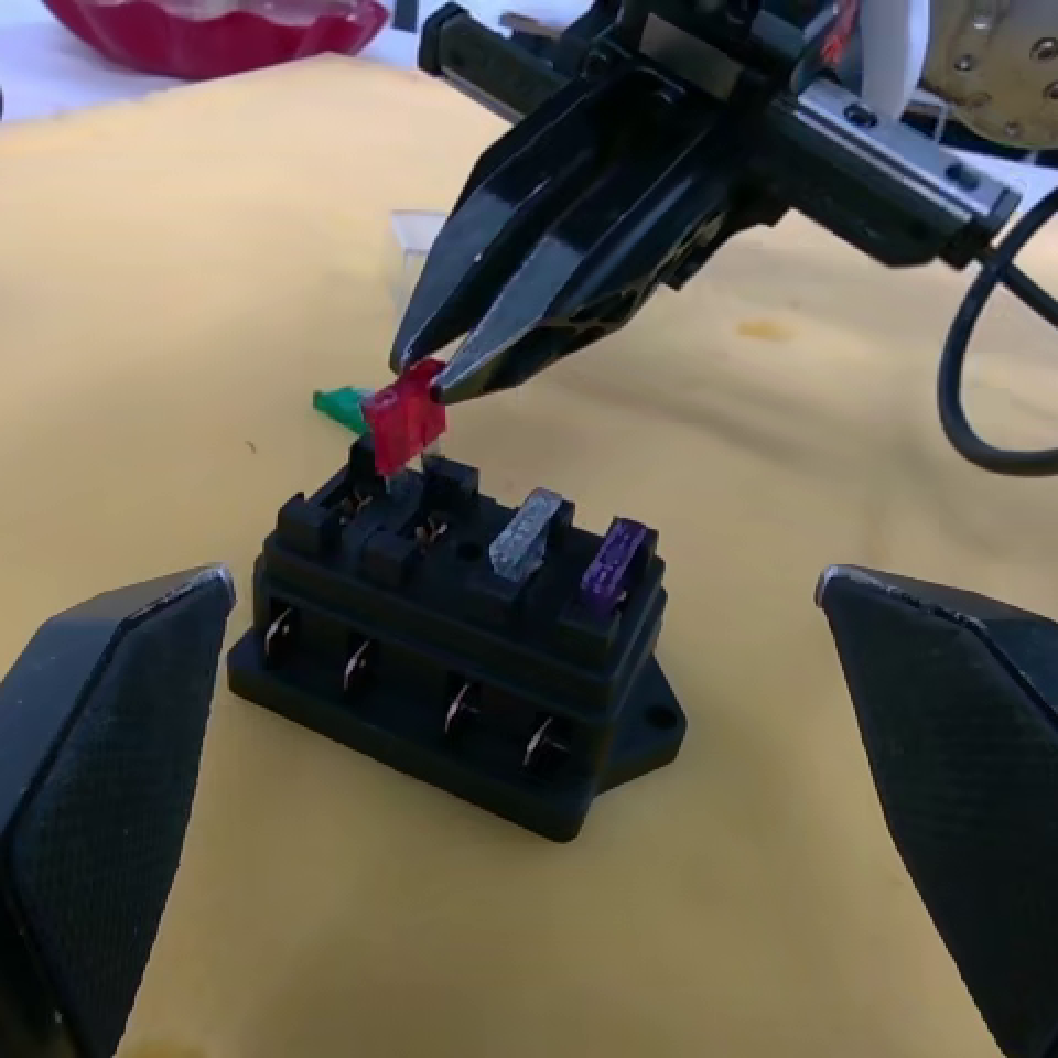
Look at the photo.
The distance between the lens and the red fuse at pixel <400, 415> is 0.142 m.
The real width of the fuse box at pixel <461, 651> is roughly 0.049 m.
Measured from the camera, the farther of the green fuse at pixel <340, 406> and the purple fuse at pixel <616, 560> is the green fuse.
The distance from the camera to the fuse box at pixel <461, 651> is 0.137 m.
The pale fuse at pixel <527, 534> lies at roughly 0.137 m from the camera.
